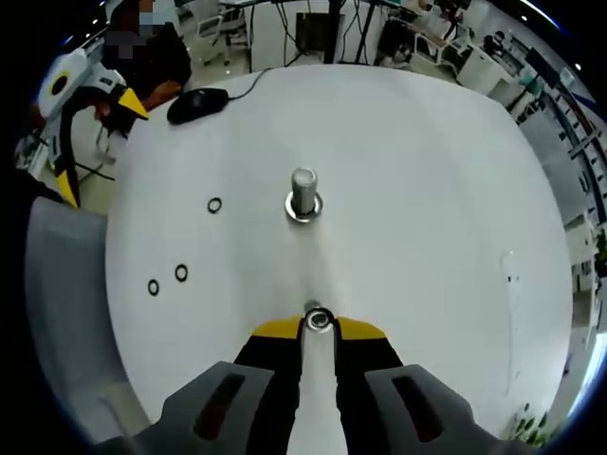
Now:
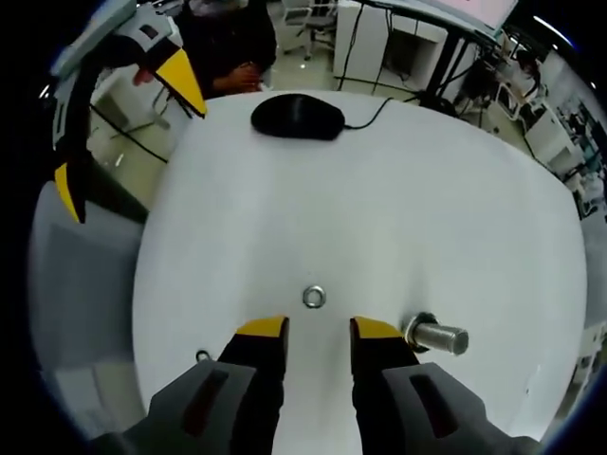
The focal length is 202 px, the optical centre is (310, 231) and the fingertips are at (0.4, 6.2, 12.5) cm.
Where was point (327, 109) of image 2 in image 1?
[215, 92]
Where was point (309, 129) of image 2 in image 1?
[205, 109]
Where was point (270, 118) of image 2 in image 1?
[179, 111]
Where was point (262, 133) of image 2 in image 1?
[176, 124]
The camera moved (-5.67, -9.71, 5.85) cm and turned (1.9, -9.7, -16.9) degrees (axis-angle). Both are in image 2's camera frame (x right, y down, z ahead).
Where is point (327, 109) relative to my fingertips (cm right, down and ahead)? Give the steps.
In image 1: (215, 92)
Lens distortion: too large to triangulate
Depth by eye ≈ 19.2 cm
Right of the camera ≈ 1.9 cm
Down from the camera ≈ -13.4 cm
Offset = (right, down, depth) - fingertips = (1.9, -13.4, 19.2) - (0.4, 6.2, 12.5) = (1.5, -19.6, 6.7) cm
Between the fingers? no
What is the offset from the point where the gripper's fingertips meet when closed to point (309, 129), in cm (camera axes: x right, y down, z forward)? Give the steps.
In image 1: (205, 109)
Lens distortion: too large to triangulate
Depth by eye ≈ 19.3 cm
Right of the camera ≈ -0.1 cm
Down from the camera ≈ -10.8 cm
Offset = (right, down, depth) - fingertips = (-0.1, -10.8, 19.3) - (0.4, 6.2, 12.5) = (-0.5, -17.0, 6.8) cm
Between the fingers? no
